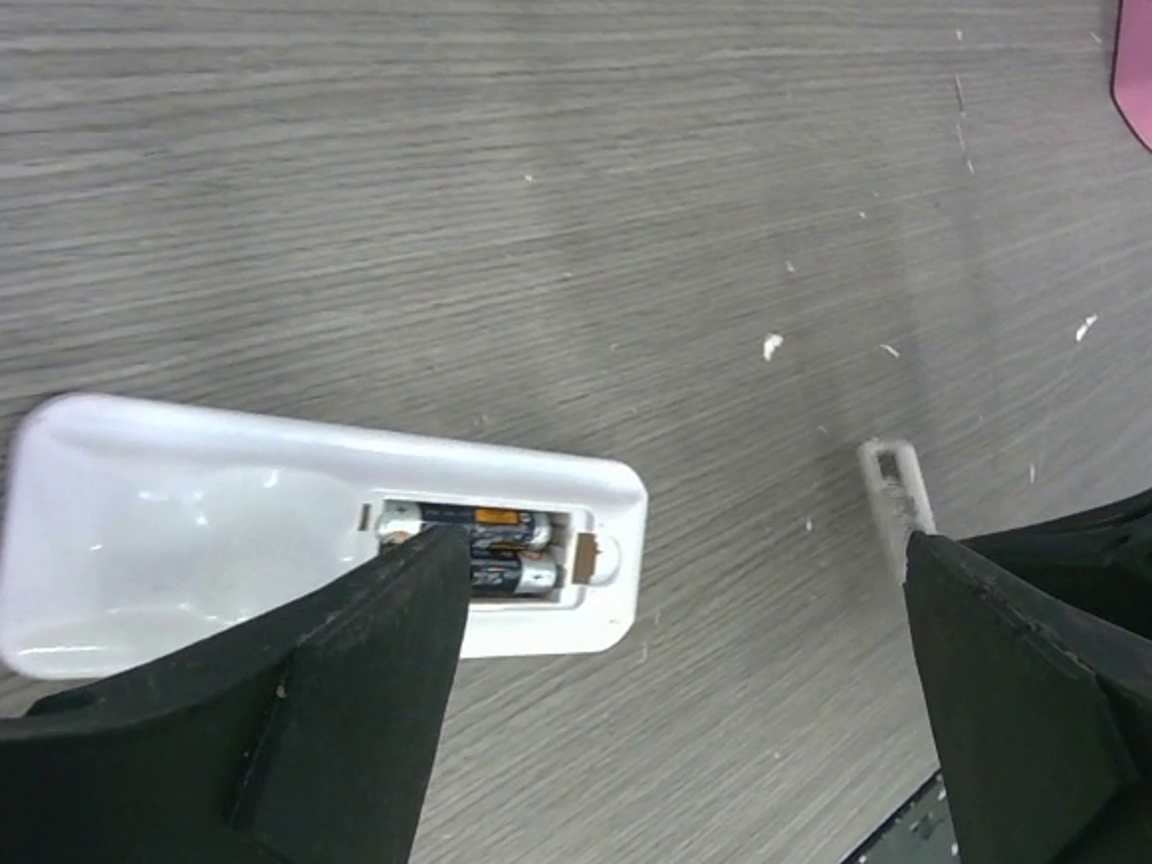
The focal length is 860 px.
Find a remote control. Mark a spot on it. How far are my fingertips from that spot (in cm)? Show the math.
Where the fingertips would meet: at (681, 546), depth ≈ 14.9 cm
Remote control: at (155, 557), depth ≈ 14.8 cm
Ahead = object depth − fingertip depth = 14.8 − 14.9 = -0.1 cm
Right of the fingertips ≈ -9.2 cm
Down from the fingertips ≈ 0.2 cm
Total distance = √(ahead² + right² + down²) = √((-0.1)² + (-9.2)² + 0.2²) = 9.2 cm
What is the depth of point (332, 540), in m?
0.167
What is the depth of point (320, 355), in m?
0.184
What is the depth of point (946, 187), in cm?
34.4
